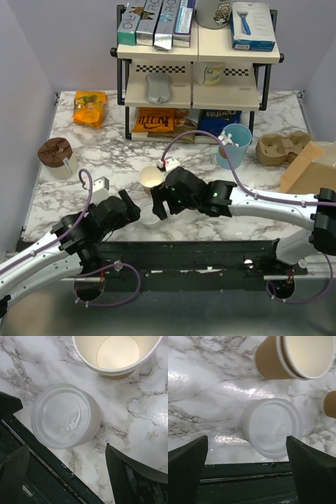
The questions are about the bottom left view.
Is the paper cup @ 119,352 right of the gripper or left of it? Right.
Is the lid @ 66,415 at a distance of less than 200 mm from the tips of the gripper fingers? Yes.
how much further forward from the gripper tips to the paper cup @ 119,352 164 mm.
